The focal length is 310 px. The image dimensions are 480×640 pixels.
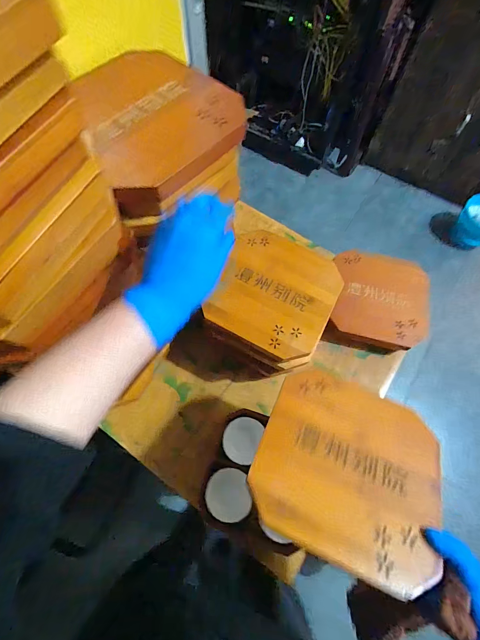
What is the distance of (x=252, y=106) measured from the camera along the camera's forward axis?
1834 millimetres

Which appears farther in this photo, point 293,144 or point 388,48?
point 293,144

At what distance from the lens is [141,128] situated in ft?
1.30

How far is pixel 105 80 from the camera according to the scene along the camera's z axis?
42.3 centimetres

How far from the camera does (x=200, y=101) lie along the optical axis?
415mm

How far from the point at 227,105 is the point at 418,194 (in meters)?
1.87

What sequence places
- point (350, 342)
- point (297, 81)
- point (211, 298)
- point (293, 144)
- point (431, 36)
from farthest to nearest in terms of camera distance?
point (293, 144) > point (297, 81) > point (431, 36) > point (350, 342) > point (211, 298)

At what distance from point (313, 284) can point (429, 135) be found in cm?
168.0

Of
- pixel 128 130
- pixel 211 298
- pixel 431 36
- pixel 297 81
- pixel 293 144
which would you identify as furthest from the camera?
pixel 293 144

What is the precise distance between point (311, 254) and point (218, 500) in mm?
488

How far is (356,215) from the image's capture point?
1901 mm

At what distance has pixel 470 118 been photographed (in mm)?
1546

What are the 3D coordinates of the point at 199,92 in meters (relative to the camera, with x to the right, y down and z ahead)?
(-0.055, -0.308, 0.423)

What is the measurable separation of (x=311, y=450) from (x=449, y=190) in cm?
196.4

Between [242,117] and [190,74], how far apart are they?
0.387 feet

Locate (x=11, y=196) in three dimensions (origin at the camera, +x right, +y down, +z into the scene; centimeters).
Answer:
(-16.3, -8.8, 22.2)

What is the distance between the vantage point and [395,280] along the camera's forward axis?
717mm

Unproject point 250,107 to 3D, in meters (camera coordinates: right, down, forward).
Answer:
(0.063, -1.268, 1.853)

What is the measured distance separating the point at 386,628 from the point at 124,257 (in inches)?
22.03

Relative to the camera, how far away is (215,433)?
599mm

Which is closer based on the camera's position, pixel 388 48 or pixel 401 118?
pixel 388 48

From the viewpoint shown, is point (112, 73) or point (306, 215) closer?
point (112, 73)

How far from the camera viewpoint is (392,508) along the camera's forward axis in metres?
0.37
